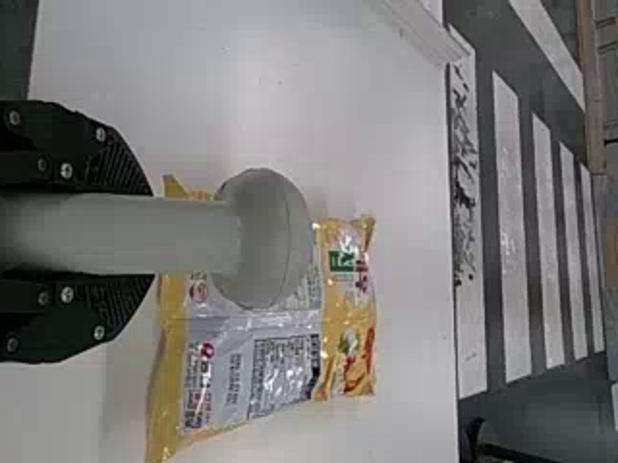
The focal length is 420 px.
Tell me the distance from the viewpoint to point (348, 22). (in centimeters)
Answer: 53.2
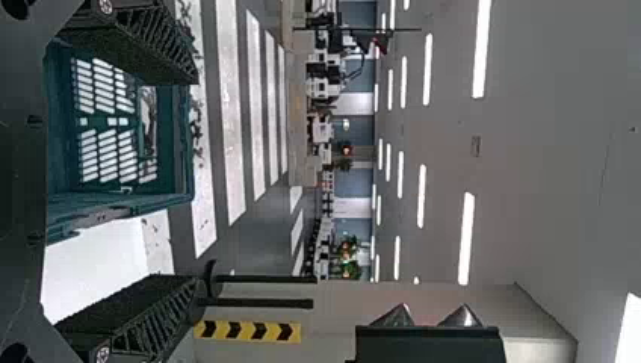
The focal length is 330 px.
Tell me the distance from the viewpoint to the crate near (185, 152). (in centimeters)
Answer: 40.3
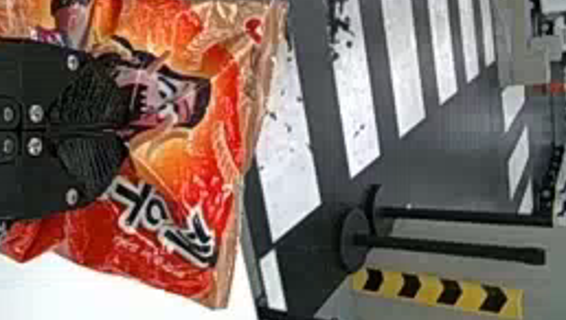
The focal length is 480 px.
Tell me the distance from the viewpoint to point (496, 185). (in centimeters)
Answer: 559.8
